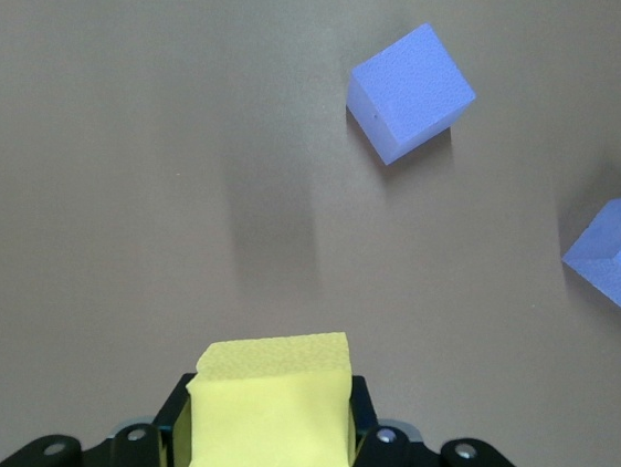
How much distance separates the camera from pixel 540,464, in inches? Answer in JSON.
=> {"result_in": 13}
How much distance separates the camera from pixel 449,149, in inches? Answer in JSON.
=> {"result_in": 14}
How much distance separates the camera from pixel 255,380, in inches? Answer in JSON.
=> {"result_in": 5}
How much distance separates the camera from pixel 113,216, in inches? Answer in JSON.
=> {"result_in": 14}
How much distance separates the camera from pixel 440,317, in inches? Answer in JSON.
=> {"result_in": 13}
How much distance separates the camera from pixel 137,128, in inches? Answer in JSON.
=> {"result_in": 14}
